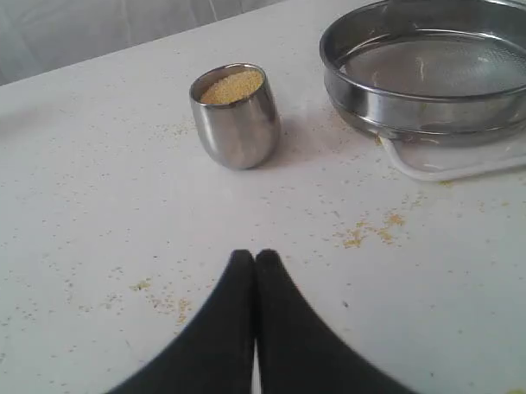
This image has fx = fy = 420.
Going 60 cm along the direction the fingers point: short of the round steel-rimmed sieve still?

No.

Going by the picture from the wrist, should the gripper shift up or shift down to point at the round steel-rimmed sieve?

up

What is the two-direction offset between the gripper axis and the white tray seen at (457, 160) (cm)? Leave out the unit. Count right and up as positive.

(16.3, -4.2)

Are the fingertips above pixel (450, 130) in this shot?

No.

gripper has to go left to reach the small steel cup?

Yes.

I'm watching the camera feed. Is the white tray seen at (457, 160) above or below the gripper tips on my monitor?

Above.

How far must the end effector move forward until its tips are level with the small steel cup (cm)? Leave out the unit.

22.6

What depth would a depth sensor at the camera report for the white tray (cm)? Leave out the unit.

33.9

